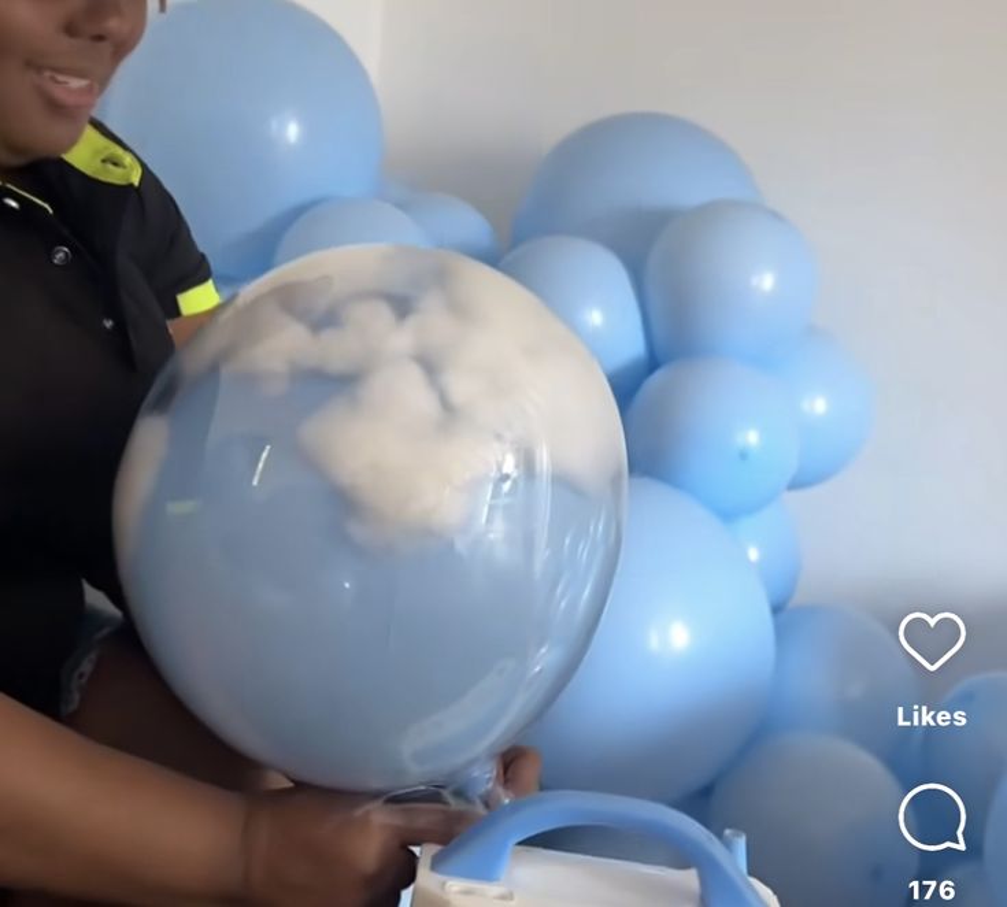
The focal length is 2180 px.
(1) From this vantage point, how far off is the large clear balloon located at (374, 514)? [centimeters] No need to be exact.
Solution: 168 cm
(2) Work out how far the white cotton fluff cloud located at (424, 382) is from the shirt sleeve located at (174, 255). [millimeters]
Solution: 696 mm
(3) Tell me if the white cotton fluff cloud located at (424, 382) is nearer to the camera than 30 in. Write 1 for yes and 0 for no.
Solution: 0
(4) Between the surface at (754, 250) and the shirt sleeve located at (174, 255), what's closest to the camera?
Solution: the shirt sleeve located at (174, 255)
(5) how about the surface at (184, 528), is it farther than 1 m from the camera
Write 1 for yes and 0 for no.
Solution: 1
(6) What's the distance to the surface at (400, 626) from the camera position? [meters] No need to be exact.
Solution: 1.69 m
